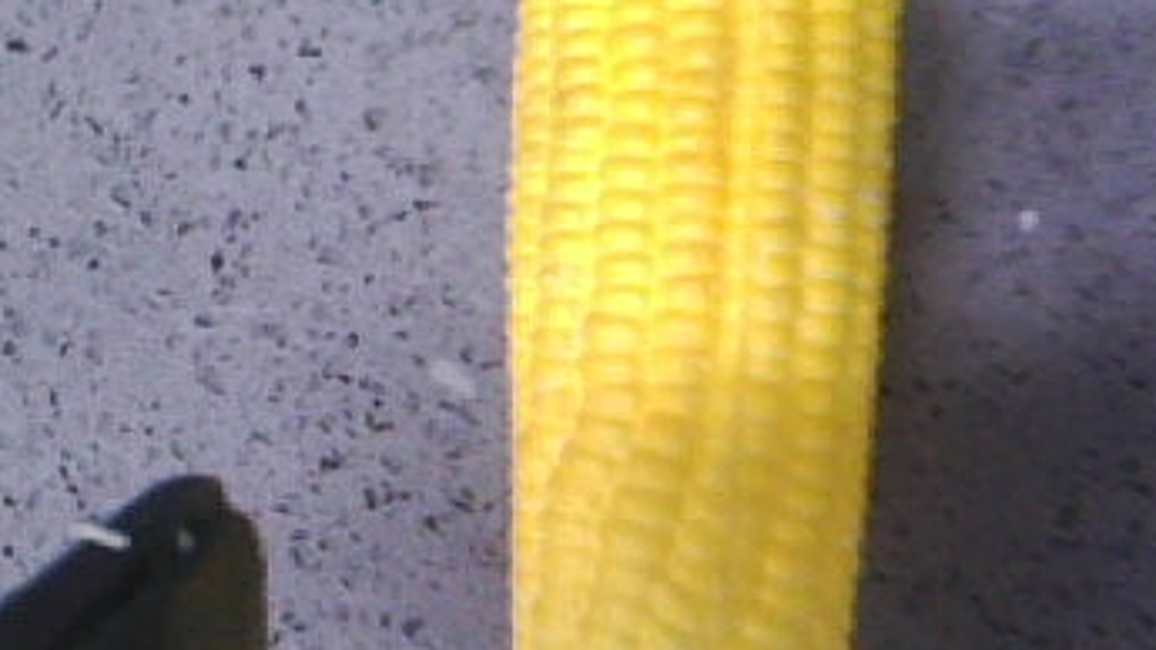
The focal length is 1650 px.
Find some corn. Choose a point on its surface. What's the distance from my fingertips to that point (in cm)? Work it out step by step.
Where the fingertips would meet: pixel (809, 584), depth ≈ 11.7 cm
Corn: pixel (705, 45), depth ≈ 20.0 cm
Ahead = object depth - fingertip depth = 20.0 - 11.7 = 8.3 cm
Right of the fingertips ≈ -1.0 cm
Down from the fingertips ≈ -4.2 cm
Straight-line distance = √(ahead² + right² + down²) = √(8.3² + (-1.0)² + (-4.2)²) = 9.4 cm
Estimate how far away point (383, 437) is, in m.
0.227
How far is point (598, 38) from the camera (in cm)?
20.2
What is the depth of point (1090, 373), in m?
0.238
